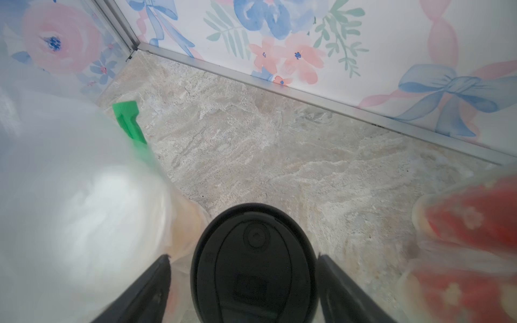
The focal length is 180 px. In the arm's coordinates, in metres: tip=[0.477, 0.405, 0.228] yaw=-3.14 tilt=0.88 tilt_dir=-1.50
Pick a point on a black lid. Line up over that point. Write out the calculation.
Black lid: at (254, 281)
Where the gripper would land: (251, 261)
Error right in the image ≈ 0.002 m
Error up in the image ≈ -0.011 m
Image right, in the arm's axes = (cos(yaw), sin(yaw)) = (cos(-3.14), sin(-3.14)) = (-1.000, -0.002)
Image up, in the arm's axes = (-sin(yaw), cos(yaw)) = (0.002, -1.000)
Move = error right * image right + error up * image up = 0.002 * (-1.000, -0.002) + (-0.011) * (0.002, -1.000) = (-0.002, 0.011) m
Target = tip + move = (0.477, 0.405) + (-0.002, 0.011) = (0.475, 0.416) m
Length of the move = sqrt((-0.002)^2 + 0.011^2) = 0.011 m
Lined up to begin with (within 0.02 m)? 0.011 < 0.02, so yes
